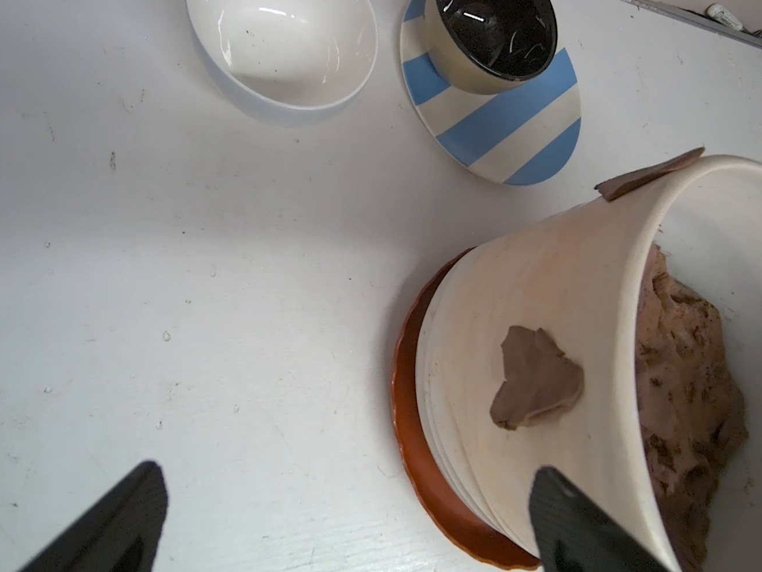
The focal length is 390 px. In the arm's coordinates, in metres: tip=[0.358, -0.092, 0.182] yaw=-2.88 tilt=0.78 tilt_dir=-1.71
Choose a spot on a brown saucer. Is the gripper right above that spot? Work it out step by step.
Brown saucer: at (487, 544)
Going straight down, the gripper lands at: (258, 406)
Offset right in the image ≈ 0.164 m
Offset up in the image ≈ -0.094 m
Image right, in the arm's axes = (cos(yaw), sin(yaw)) = (cos(-2.88), sin(-2.88)) = (-0.966, -0.259)
Image up, in the arm's axes = (-sin(yaw), cos(yaw)) = (0.259, -0.966)
Move = offset right * image right + offset up * image up = 0.164 * (-0.966, -0.259) + (-0.094) * (0.259, -0.966) = (-0.183, 0.048) m
Target = tip + move = (0.358, -0.092) + (-0.183, 0.048) = (0.175, -0.044) m
Distance to move = sqrt((-0.183)^2 + 0.048^2) = 0.189 m
Lined up (within 0.02 m)? 0.189 >= 0.02, so no
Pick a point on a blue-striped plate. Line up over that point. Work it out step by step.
Blue-striped plate: at (510, 134)
Going straight down, the gripper lands at: (258, 406)
Offset right in the image ≈ 0.219 m
Offset up in the image ≈ 0.217 m
Image right, in the arm's axes = (cos(yaw), sin(yaw)) = (cos(-2.88), sin(-2.88)) = (-0.966, -0.259)
Image up, in the arm's axes = (-sin(yaw), cos(yaw)) = (0.259, -0.966)
Move = offset right * image right + offset up * image up = 0.219 * (-0.966, -0.259) + 0.217 * (0.259, -0.966) = (-0.155, -0.266) m
Target = tip + move = (0.358, -0.092) + (-0.155, -0.266) = (0.203, -0.358) m
Distance to move = sqrt((-0.155)^2 + (-0.266)^2) = 0.308 m
Lined up before moving (within 0.02 m)? 0.308 >= 0.02, so no
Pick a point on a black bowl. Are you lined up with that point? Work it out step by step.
Black bowl: at (494, 6)
Going straight down, the gripper lands at: (258, 406)
Offset right in the image ≈ 0.176 m
Offset up in the image ≈ 0.300 m
Image right, in the arm's axes = (cos(yaw), sin(yaw)) = (cos(-2.88), sin(-2.88)) = (-0.966, -0.259)
Image up, in the arm's axes = (-sin(yaw), cos(yaw)) = (0.259, -0.966)
Move = offset right * image right + offset up * image up = 0.176 * (-0.966, -0.259) + 0.300 * (0.259, -0.966) = (-0.092, -0.335) m
Target = tip + move = (0.358, -0.092) + (-0.092, -0.335) = (0.266, -0.427) m
Distance to move = sqrt((-0.092)^2 + (-0.335)^2) = 0.347 m
Lined up (within 0.02 m)? 0.347 >= 0.02, so no
